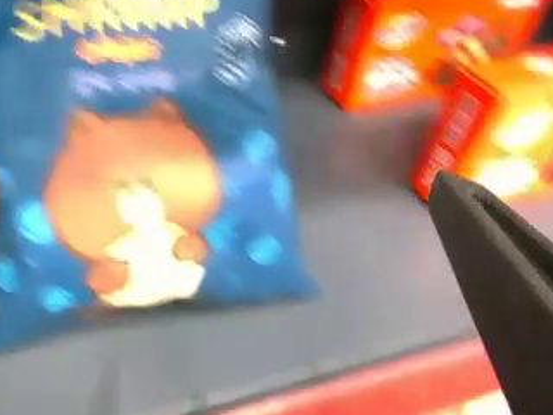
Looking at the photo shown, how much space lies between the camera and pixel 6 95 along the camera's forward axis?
235 mm

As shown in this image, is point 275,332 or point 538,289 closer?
point 538,289

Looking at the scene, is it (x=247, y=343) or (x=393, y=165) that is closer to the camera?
(x=247, y=343)

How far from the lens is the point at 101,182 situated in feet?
0.844

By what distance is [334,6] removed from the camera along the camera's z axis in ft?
1.826

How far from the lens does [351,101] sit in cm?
53.3

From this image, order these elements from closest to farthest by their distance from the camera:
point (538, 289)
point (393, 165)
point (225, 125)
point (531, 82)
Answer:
1. point (538, 289)
2. point (225, 125)
3. point (531, 82)
4. point (393, 165)

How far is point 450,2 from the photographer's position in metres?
0.518

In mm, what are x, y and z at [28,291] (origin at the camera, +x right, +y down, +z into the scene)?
(-120, 41, 259)

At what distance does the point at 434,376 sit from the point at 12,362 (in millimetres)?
236

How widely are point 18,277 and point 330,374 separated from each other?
0.570 ft

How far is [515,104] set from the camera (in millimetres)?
373

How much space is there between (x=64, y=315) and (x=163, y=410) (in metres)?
0.069

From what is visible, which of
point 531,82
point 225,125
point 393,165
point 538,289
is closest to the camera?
point 538,289

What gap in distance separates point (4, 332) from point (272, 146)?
0.556 ft

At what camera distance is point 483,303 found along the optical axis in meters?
0.111

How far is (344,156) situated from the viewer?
0.482m

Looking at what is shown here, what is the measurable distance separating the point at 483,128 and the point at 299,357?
185 mm

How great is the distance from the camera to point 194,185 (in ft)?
0.929

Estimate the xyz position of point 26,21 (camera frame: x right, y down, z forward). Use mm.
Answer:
(-112, -83, 237)

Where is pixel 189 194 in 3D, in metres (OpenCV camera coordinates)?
(-0.045, -0.006, 0.282)

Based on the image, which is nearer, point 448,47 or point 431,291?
point 431,291

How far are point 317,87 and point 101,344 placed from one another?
35.6 centimetres
